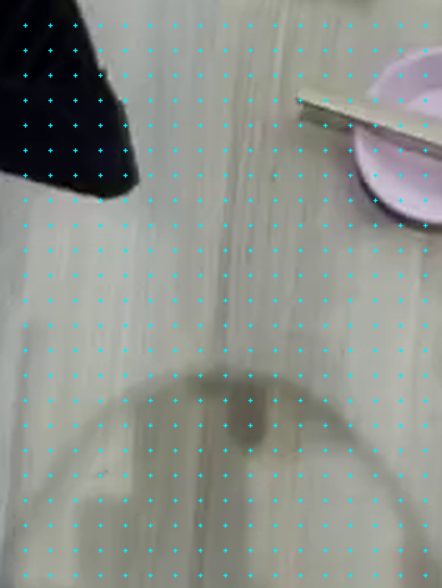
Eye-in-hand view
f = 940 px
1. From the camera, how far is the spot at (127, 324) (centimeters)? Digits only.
43.5
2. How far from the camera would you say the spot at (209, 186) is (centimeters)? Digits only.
44.4
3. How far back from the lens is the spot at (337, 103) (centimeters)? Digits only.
42.6
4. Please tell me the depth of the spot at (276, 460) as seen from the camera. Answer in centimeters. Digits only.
41.3
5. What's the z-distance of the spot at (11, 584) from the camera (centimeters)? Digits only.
41.7
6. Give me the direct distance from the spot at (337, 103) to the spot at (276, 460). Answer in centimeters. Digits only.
15.9
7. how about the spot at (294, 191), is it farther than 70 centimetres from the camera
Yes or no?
no
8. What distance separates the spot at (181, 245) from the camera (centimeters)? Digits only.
44.0
